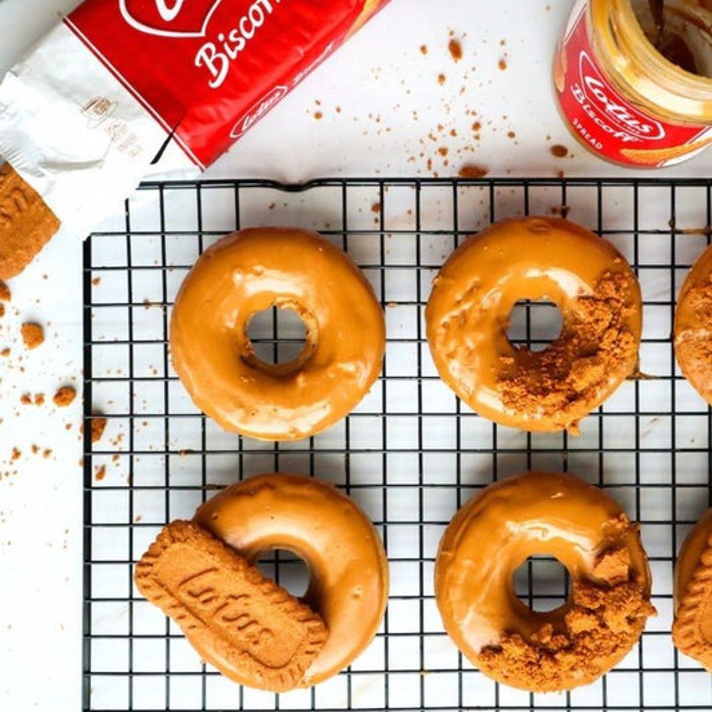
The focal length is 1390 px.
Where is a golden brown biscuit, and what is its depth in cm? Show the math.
Pixel: (230, 609)
Endpoints: (151, 544), (305, 669)
Size in the image = √((305 - 151)² + (669 - 544)²) = 198 px
True size ≈ 6.2 cm
Depth = focal length × true size / size in the image = 1390 × 6.2 / 198 = 43.5 cm
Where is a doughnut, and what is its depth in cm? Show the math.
Pixel: (577, 549)
Endpoints: (486, 488), (599, 675)
Size in the image = √((599 - 486)² + (675 - 488)²) = 218 px
True size ≈ 6.8 cm
Depth = focal length × true size / size in the image = 1390 × 6.8 / 218 = 43.4 cm
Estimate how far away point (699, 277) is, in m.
0.43
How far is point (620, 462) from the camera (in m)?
0.47
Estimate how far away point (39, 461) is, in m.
0.47
